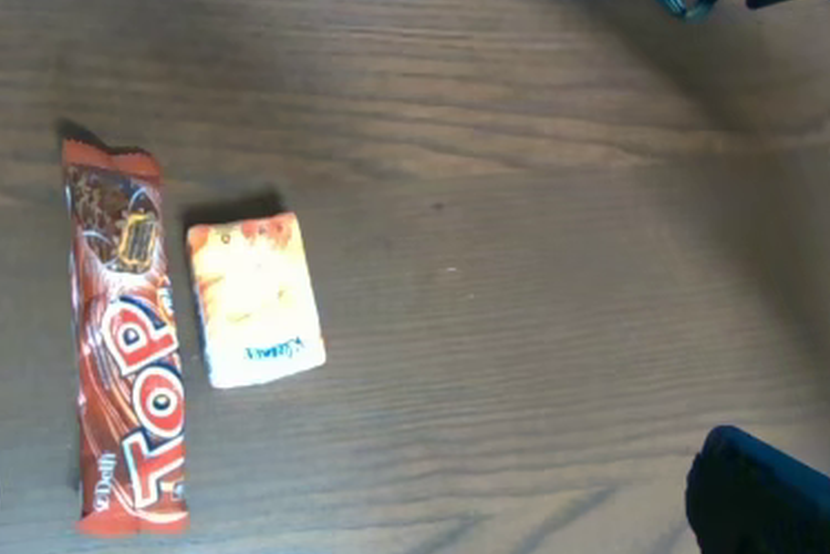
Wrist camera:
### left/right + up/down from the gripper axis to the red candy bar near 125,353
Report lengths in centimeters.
Left 9.5 centimeters, down 12.6 centimeters.

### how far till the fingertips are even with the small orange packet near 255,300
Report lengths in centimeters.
21.1 centimeters.

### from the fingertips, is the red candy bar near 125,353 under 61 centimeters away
Yes.

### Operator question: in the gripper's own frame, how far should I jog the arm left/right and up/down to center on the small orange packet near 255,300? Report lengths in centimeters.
Left 3.8 centimeters, down 11.1 centimeters.

